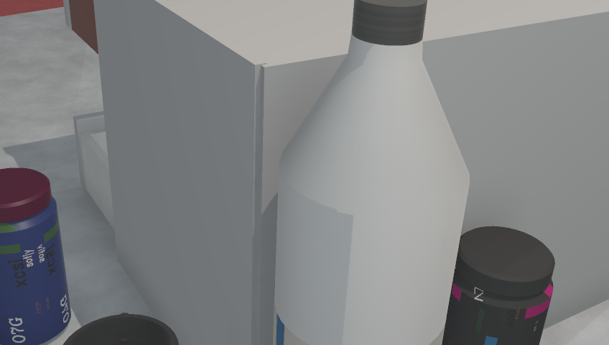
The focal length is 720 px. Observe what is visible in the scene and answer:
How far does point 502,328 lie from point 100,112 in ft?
1.542

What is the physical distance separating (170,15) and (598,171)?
333 mm

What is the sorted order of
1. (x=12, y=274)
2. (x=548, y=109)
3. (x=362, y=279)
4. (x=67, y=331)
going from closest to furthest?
1. (x=362, y=279)
2. (x=548, y=109)
3. (x=12, y=274)
4. (x=67, y=331)

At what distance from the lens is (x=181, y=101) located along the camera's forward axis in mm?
432

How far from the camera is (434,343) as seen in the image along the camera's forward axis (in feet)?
1.138

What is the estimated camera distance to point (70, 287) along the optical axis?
2.019ft

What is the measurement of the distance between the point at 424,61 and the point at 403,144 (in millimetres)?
113

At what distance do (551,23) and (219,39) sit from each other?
8.08 inches

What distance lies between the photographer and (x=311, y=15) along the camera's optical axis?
42.1cm

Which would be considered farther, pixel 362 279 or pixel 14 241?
pixel 14 241

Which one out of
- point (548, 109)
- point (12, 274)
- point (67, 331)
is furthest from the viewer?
point (67, 331)

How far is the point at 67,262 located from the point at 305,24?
36.3 centimetres

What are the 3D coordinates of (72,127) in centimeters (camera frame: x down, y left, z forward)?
(-5.6, 29.0, 90.0)

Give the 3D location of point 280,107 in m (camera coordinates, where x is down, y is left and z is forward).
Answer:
(-0.032, 0.012, 0.354)

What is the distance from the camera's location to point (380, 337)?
1.062 ft

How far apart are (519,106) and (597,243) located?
0.628ft

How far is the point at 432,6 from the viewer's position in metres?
0.451

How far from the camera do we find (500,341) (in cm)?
44.4

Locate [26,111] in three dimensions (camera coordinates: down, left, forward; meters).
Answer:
(-0.080, 0.364, 0.938)

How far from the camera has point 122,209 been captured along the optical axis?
60.1 cm

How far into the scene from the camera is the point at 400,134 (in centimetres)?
29.4

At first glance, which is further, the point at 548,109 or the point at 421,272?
the point at 548,109
